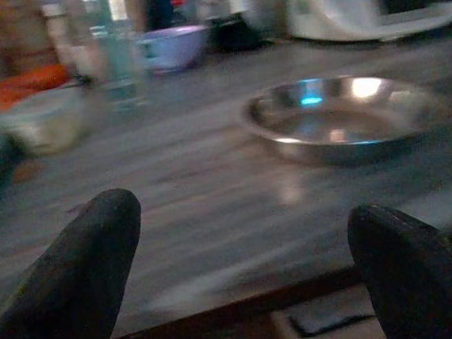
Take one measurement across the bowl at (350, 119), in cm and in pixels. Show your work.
Physical size: about 15.3 cm
Edges: (244, 126), (448, 114)
Size in pixels = sqrt((448 - 244)^2 + (126 - 114)^2) = 204 px
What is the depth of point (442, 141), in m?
0.230
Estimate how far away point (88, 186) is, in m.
0.250
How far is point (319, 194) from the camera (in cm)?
19.9
